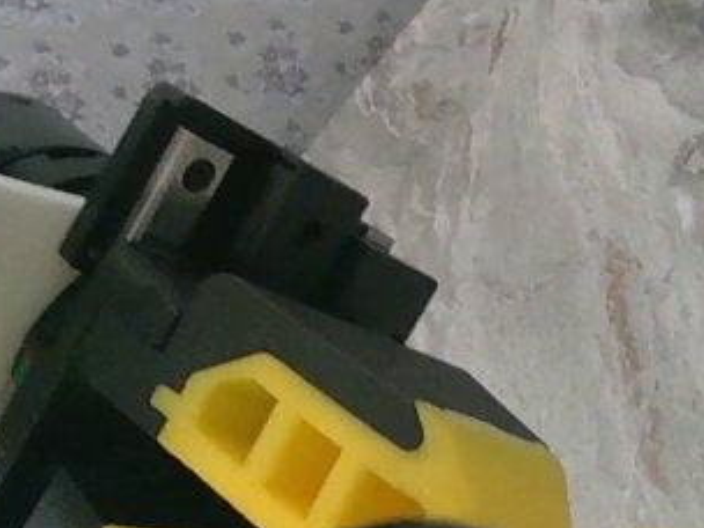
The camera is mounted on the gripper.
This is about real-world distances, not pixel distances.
line length the point at (580, 17) to the point at (429, 512):
0.455 m
measured depth of the point at (580, 17):
0.514 m
lens-to-point at (429, 512) distance:
0.111 m
